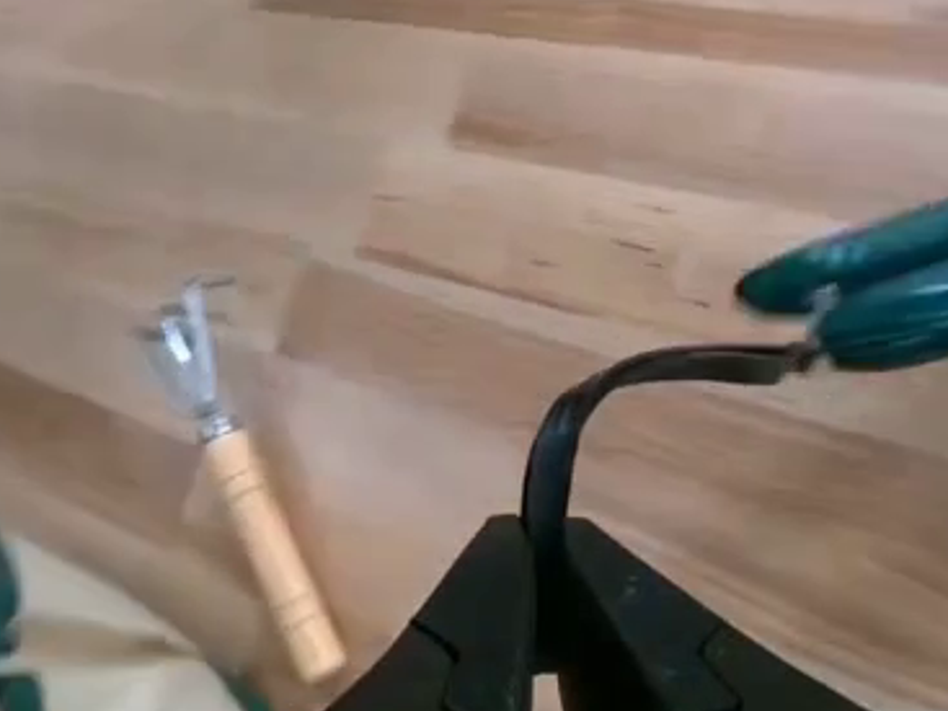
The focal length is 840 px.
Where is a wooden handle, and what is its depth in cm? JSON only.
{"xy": [233, 464], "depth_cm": 30.1}
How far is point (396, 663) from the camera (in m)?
0.07
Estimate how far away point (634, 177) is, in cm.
27.2
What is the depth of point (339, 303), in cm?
31.5
